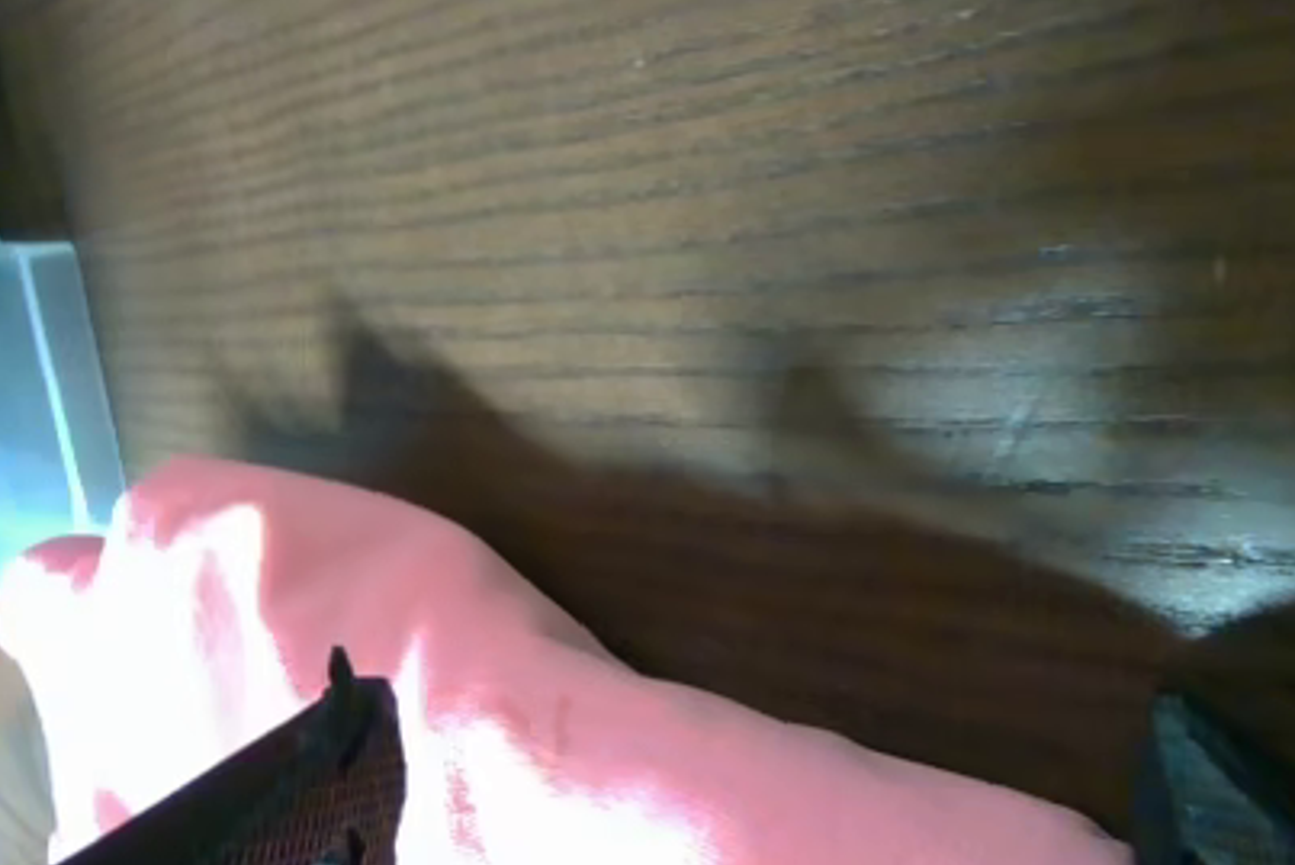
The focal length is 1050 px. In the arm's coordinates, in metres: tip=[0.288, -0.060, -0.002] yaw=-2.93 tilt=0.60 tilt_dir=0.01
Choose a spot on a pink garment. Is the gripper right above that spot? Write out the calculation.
Pink garment: at (641, 824)
Going straight down, the gripper lands at: (775, 767)
Offset right in the image ~ -0.009 m
Offset up in the image ~ -0.005 m
Image right, in the arm's axes = (cos(yaw), sin(yaw)) = (cos(-2.93), sin(-2.93)) = (-0.978, -0.210)
Image up, in the arm's axes = (-sin(yaw), cos(yaw)) = (0.210, -0.978)
Move = offset right * image right + offset up * image up = -0.009 * (-0.978, -0.210) + (-0.005) * (0.210, -0.978) = (0.008, 0.007) m
Target = tip + move = (0.288, -0.060) + (0.008, 0.007) = (0.296, -0.053) m
Distance to move = sqrt(0.008**2 + 0.007**2) = 0.011 m
Lined up (within 0.02 m)? 0.011 < 0.02, so yes
